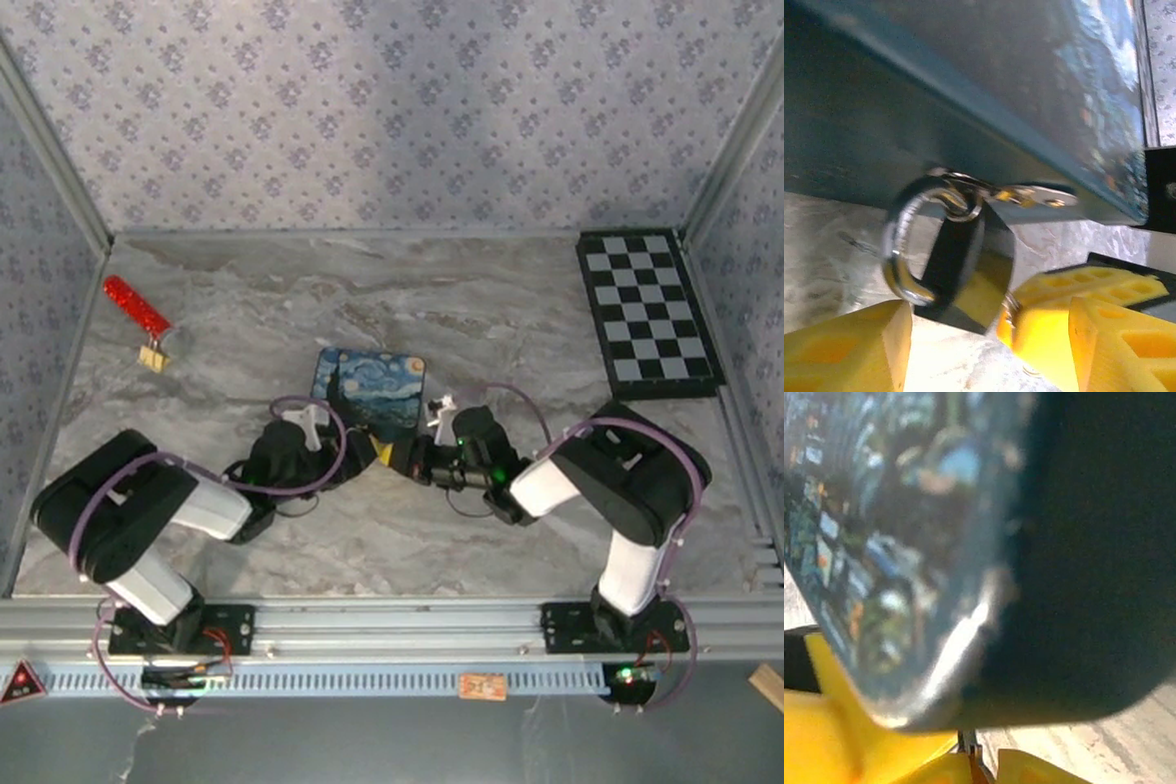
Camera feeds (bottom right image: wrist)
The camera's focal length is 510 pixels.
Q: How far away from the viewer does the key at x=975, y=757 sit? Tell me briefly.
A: That's 89 mm.
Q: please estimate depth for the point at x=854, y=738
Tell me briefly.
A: Somewhere near 84 mm.
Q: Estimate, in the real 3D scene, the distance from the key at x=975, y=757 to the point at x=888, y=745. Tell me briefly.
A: The distance is about 15 mm.
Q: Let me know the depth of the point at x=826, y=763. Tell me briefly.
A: Close to 82 mm.
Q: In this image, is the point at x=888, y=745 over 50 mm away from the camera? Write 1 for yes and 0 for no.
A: 1
